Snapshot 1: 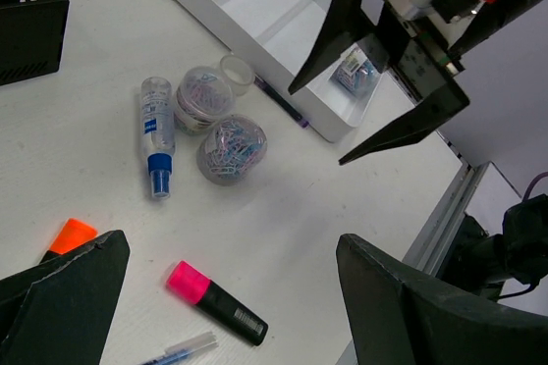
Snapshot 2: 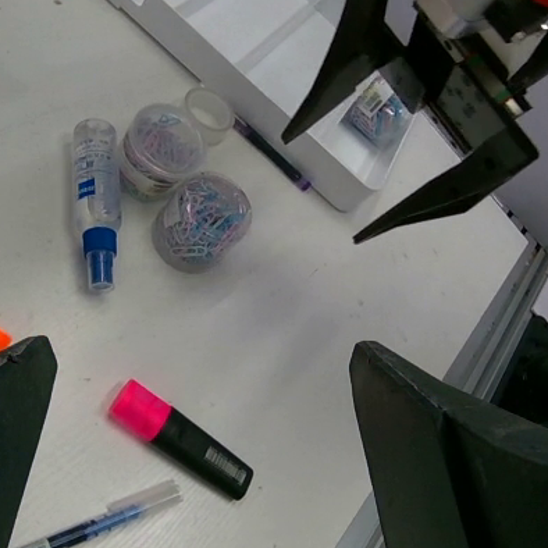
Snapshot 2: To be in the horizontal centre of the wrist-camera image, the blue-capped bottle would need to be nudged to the right.
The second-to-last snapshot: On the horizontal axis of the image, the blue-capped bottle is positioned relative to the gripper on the left.
